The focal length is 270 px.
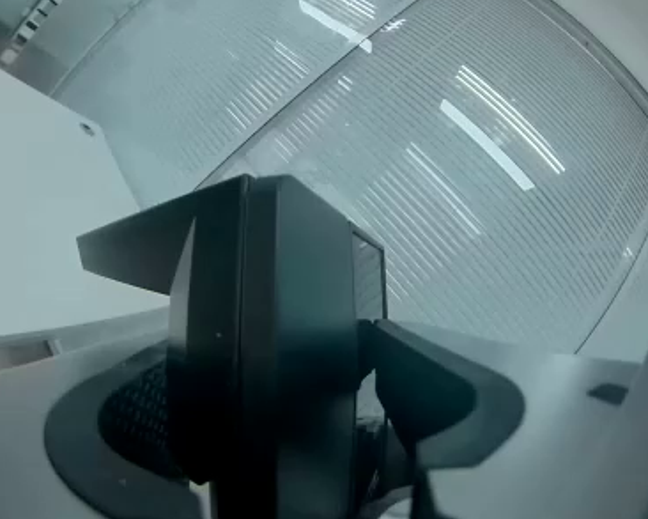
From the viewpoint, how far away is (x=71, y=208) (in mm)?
492

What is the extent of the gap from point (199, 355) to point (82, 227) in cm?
69.3

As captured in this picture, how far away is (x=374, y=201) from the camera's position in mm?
705

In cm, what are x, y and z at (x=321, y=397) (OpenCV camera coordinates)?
(0.0, 5.7, 10.9)

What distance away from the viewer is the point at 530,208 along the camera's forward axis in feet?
2.166

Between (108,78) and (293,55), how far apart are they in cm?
89.8

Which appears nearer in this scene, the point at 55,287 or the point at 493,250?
the point at 55,287

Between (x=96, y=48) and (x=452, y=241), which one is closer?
(x=452, y=241)

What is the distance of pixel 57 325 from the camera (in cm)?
35.0

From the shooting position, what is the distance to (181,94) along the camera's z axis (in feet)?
2.460

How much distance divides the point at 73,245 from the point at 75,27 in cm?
172.7

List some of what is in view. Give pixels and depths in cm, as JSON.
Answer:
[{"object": "telephone", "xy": [266, 348], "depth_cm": 8.6}]

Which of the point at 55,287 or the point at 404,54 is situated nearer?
the point at 55,287

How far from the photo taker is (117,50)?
0.778 meters

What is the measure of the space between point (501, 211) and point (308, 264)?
0.759 metres

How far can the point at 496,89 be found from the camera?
0.651m

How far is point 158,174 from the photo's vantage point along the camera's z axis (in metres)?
0.766

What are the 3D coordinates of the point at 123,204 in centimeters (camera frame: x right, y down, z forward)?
(-64.0, -15.0, 69.8)
